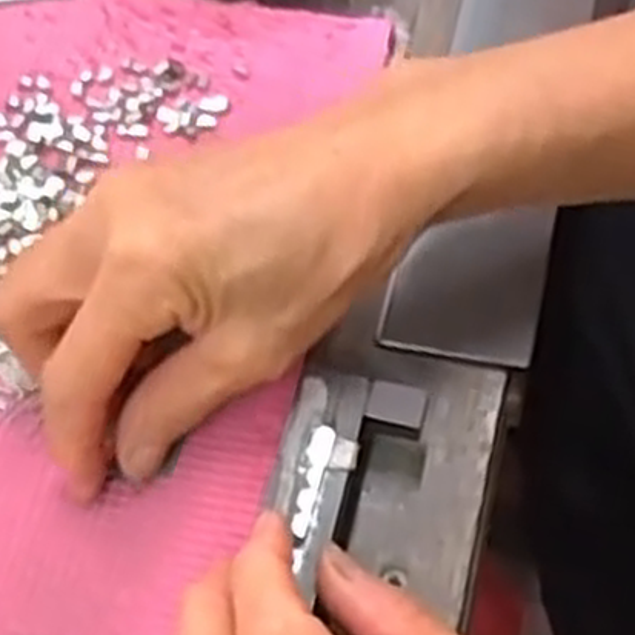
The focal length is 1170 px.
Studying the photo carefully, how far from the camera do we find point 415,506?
1.169ft

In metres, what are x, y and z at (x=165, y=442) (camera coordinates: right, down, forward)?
(-0.044, 0.036, 0.344)

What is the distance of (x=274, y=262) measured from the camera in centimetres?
30.5

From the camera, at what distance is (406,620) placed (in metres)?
0.30

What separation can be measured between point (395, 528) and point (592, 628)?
416 mm

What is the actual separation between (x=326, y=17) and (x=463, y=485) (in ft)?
0.60

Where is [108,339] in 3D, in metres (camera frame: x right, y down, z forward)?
(-0.054, 0.006, 0.308)

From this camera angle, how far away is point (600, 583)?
699 millimetres

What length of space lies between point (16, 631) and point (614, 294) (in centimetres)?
37.4

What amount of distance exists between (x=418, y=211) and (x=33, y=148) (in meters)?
0.16

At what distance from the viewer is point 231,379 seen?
0.32m

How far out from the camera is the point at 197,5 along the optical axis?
1.439 feet

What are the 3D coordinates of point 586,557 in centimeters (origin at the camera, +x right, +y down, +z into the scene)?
(16.2, 14.4, 69.6)

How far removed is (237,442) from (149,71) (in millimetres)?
146

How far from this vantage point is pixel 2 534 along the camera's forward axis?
1.153 feet

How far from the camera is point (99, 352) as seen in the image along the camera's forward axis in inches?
12.20

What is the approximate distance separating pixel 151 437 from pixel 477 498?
0.10m

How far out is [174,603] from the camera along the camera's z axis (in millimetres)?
339
